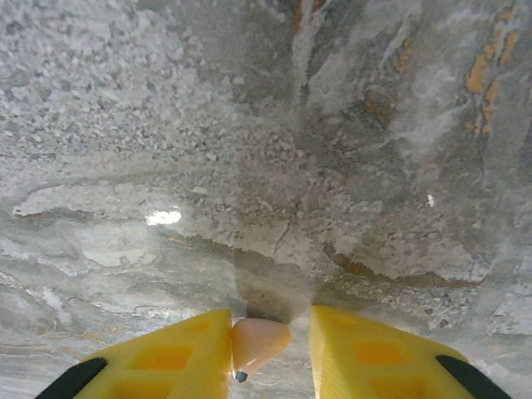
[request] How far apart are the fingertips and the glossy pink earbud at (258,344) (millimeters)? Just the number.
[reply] 7
